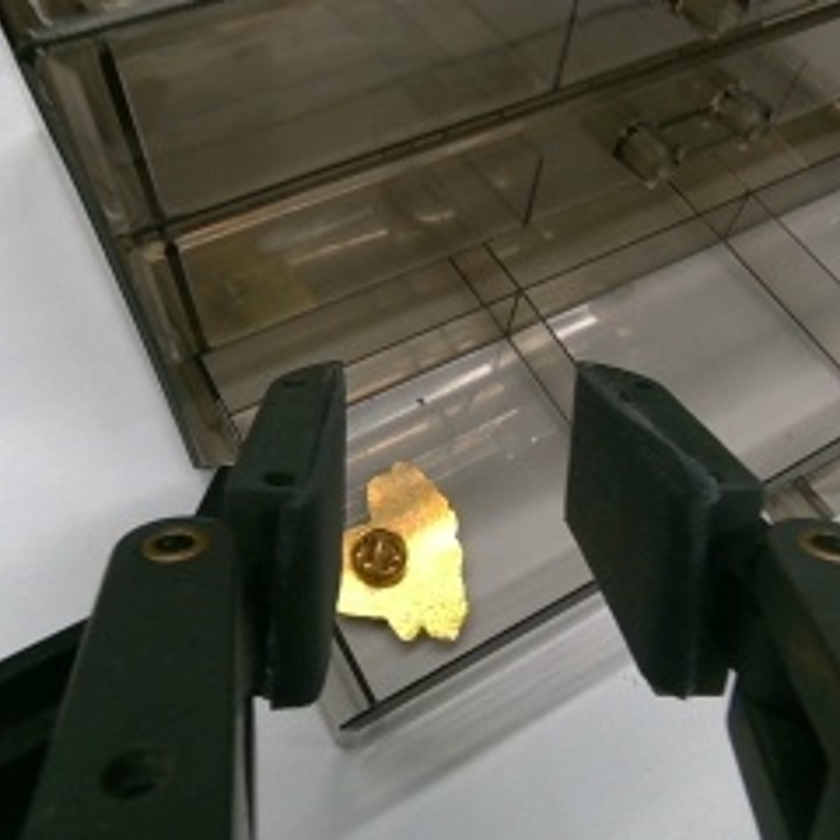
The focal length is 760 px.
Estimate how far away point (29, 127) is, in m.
0.228
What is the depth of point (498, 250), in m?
0.161
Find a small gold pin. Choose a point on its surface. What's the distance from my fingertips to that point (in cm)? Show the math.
Where the fingertips would meet: at (475, 463), depth: about 11.2 cm
Small gold pin: at (404, 586), depth: about 15.4 cm
Ahead = object depth - fingertip depth = 15.4 - 11.2 = 4.2 cm
Right of the fingertips: about -1.0 cm
Down from the fingertips: about 2.7 cm
Distance = sqrt(ahead^2 + right^2 + down^2) = sqrt(4.2^2 + (-1.0)^2 + 2.7^2) = 5.1 cm
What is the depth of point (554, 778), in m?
0.142
